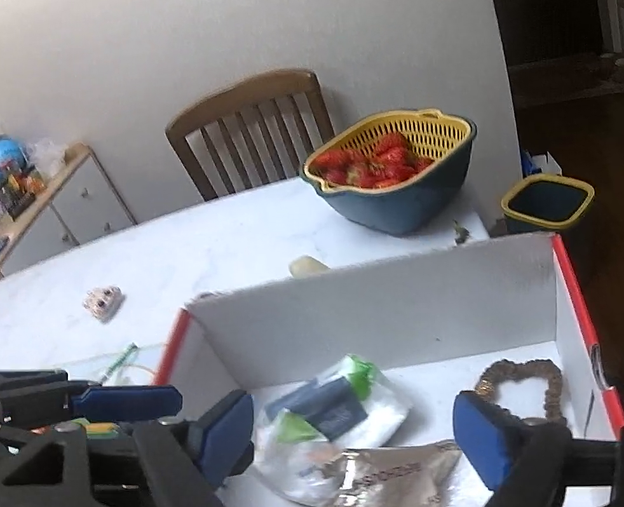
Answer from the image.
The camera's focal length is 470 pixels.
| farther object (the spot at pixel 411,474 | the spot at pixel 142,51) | spot at pixel 142,51 |
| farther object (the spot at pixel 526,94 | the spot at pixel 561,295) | spot at pixel 526,94 |
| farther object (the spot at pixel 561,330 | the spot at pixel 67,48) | spot at pixel 67,48 |
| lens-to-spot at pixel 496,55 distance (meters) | 1.21 |
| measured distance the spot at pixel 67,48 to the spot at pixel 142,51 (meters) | 0.26 |
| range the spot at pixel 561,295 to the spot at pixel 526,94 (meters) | 2.45 |
